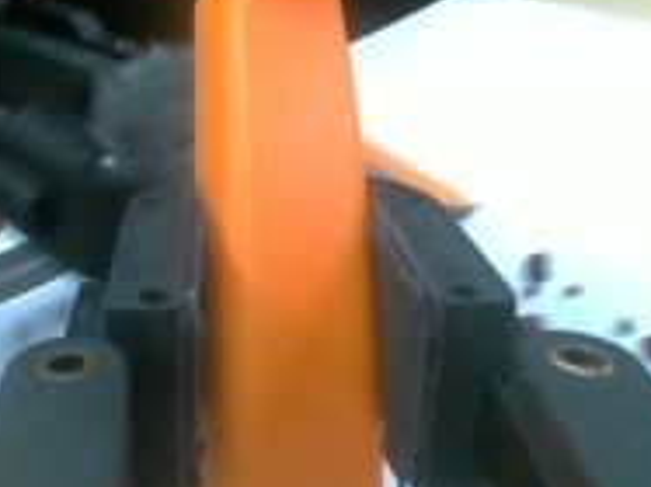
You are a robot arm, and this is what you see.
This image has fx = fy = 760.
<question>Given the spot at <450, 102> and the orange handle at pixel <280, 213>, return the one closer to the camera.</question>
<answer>the orange handle at pixel <280, 213></answer>
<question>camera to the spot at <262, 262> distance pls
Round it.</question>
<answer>about 3 inches</answer>
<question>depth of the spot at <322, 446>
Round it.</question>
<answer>about 3 inches</answer>
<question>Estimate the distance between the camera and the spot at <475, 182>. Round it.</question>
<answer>about 15 inches</answer>
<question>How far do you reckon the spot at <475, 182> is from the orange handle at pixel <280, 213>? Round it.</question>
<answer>about 12 inches</answer>
